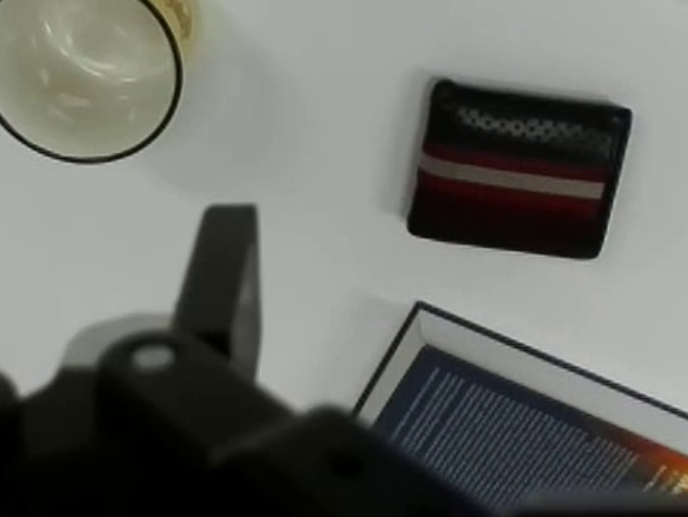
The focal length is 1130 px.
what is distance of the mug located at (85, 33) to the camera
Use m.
approximately 0.594 m

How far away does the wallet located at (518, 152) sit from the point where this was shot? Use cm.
approximately 59.9 cm

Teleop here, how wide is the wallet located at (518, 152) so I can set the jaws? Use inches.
approximately 4.2 in

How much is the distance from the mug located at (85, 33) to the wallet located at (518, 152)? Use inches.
approximately 9.3 in

